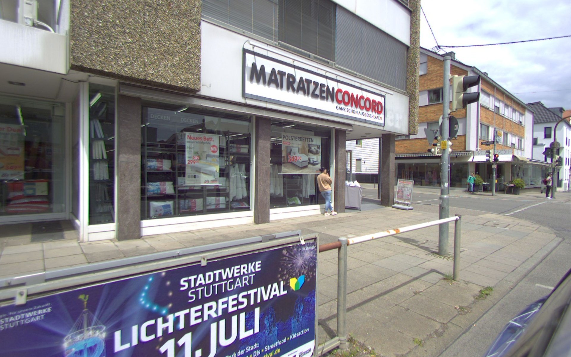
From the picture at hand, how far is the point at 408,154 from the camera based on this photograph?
90.6 ft

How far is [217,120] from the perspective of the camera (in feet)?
26.6

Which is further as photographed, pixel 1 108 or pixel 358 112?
pixel 358 112

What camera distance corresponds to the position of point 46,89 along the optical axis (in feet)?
20.3

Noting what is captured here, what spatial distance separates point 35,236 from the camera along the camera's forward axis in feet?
18.2

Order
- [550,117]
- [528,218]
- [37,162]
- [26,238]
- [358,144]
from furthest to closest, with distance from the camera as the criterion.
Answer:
[550,117] → [358,144] → [528,218] → [37,162] → [26,238]

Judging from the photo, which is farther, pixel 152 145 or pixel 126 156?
pixel 152 145

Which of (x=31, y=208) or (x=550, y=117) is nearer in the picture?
(x=31, y=208)

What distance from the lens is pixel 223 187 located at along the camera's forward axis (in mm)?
8104

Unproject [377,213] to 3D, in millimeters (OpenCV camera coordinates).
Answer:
(3227, 1234, 9931)

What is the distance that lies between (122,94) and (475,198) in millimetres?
18600

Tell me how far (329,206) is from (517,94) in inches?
1330

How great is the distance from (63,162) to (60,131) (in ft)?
2.39

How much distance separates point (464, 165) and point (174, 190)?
34.4 m

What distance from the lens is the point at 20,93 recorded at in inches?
254

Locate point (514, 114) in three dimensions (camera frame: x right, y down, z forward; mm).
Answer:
(25090, -6235, 31736)

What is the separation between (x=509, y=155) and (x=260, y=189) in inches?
909

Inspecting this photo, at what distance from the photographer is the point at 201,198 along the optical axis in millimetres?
7649

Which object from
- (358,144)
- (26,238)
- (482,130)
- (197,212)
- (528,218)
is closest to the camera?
(26,238)

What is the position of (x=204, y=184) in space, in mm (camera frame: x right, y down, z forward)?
(-1854, 202, 7052)

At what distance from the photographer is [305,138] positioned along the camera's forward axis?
922 cm

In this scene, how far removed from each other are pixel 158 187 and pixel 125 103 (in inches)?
82.9

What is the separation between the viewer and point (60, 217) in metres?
7.12
